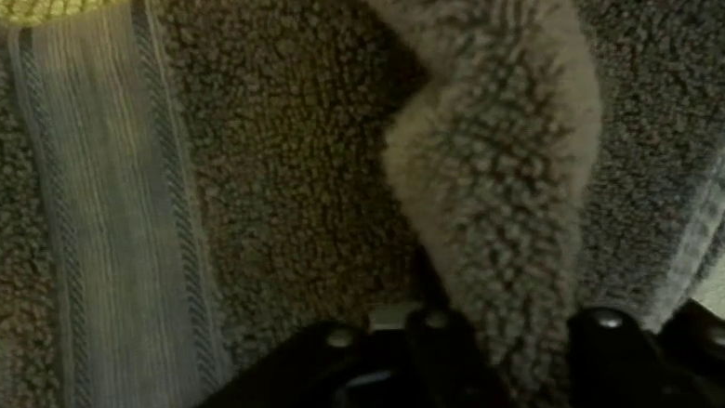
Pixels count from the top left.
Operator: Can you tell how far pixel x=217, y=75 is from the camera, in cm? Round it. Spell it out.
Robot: eighteen centimetres
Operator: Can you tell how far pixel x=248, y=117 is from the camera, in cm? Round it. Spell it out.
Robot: eighteen centimetres
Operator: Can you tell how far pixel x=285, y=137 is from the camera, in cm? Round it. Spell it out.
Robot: eighteen centimetres
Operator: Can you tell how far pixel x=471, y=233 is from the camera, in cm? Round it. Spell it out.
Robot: thirteen centimetres
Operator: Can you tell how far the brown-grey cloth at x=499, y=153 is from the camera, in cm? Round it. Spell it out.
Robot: thirteen centimetres
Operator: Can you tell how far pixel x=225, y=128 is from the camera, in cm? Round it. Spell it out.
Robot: eighteen centimetres
